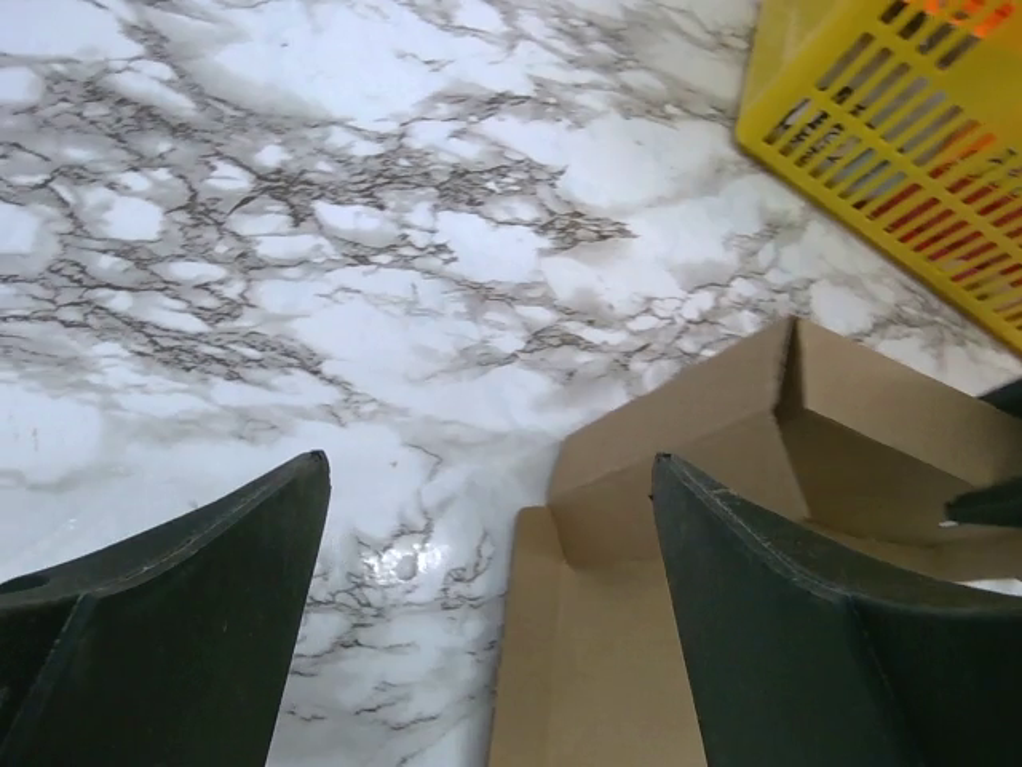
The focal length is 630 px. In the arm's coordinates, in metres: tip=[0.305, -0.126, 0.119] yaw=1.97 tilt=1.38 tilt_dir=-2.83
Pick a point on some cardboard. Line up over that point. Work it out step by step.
Cardboard: at (832, 435)
Spot straight below the gripper: (381, 561)
Offset right in the picture ≈ 0.097 m
Offset up in the picture ≈ 0.019 m
Picture right, in the arm's axes = (cos(yaw), sin(yaw)) = (cos(1.97), sin(1.97)) = (-0.389, 0.921)
Picture up, in the arm's axes = (-sin(yaw), cos(yaw)) = (-0.921, -0.389)
Move = offset right · picture right + offset up · picture up = 0.097 · (-0.389, 0.921) + 0.019 · (-0.921, -0.389) = (-0.055, 0.082) m
New position = tip + move = (0.305, -0.126) + (-0.055, 0.082) = (0.250, -0.044) m
Length of the move = √((-0.055)² + 0.082²) = 0.099 m
Lined up before the move (within 0.02 m)? 0.099 ≥ 0.02, so no
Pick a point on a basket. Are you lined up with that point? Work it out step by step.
Basket: at (882, 104)
Spot straight below the gripper: (381, 561)
Offset right in the picture ≈ 0.267 m
Offset up in the picture ≈ 0.290 m
Picture right, in the arm's axes = (cos(yaw), sin(yaw)) = (cos(1.97), sin(1.97)) = (-0.389, 0.921)
Picture up, in the arm's axes = (-sin(yaw), cos(yaw)) = (-0.921, -0.389)
Move = offset right · picture right + offset up · picture up = 0.267 · (-0.389, 0.921) + 0.290 · (-0.921, -0.389) = (-0.371, 0.133) m
New position = tip + move = (0.305, -0.126) + (-0.371, 0.133) = (-0.066, 0.007) m
Length of the move = √((-0.371)² + 0.133²) = 0.394 m
Lined up (within 0.02 m)? 0.394 ≥ 0.02, so no
